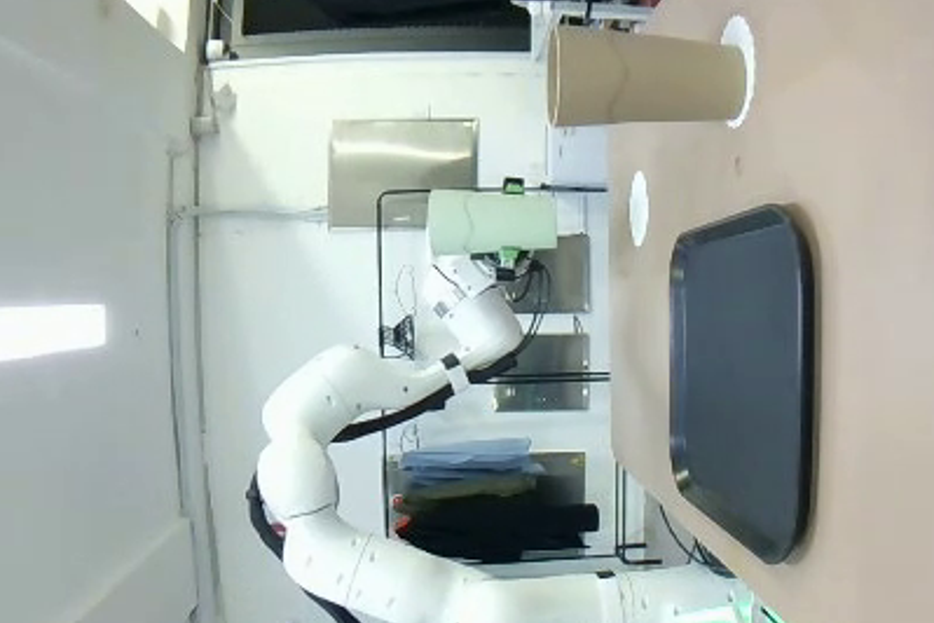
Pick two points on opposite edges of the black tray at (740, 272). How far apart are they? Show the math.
Actual span ≈ 26.2 cm
Edges: (742, 216), (742, 542)
Span in the image = 542 - 216 = 326 px
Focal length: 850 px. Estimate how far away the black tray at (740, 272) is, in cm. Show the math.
Distance = focal length * actual span / span in the image = 850 * 26.2 / 326 = 68.3 cm
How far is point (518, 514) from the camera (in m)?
4.348
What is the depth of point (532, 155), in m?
4.399
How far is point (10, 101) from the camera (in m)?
2.252
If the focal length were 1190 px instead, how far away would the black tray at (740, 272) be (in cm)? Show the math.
Distance = focal length * actual span / span in the image = 1190 * 26.2 / 326 = 95.6 cm
